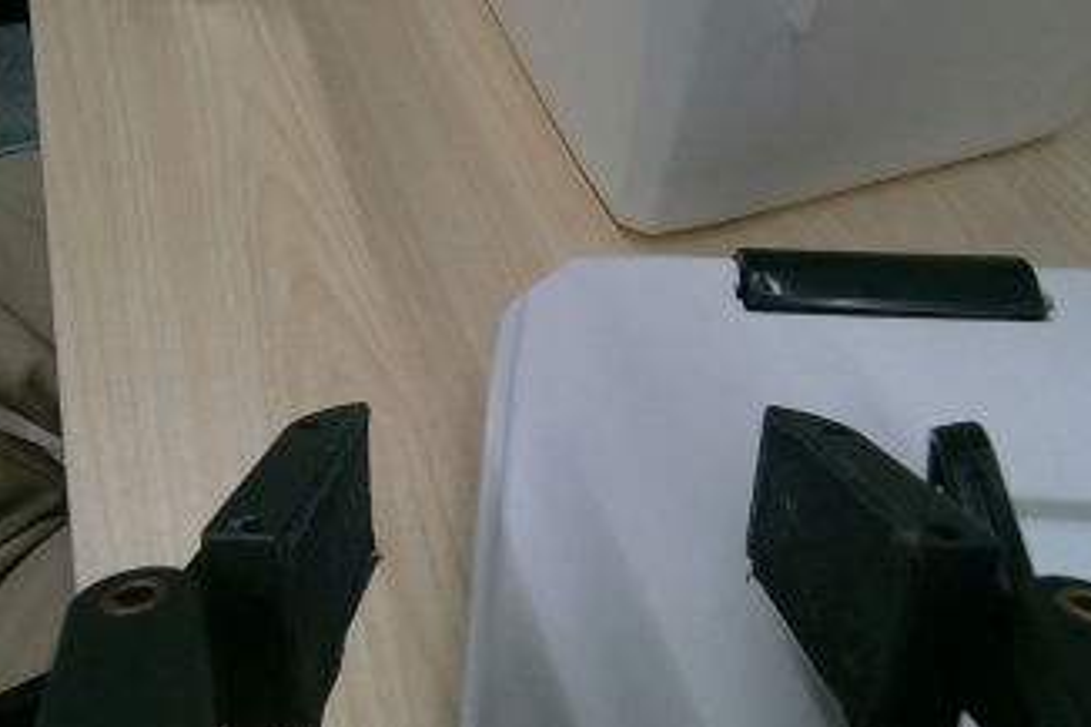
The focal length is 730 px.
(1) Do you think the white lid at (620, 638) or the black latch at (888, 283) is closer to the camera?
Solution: The white lid sits closer.
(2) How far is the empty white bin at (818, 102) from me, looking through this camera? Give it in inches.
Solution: Somewhere near 7.0 inches.
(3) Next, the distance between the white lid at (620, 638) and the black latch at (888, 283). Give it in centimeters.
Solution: They're about 10.4 centimeters apart.
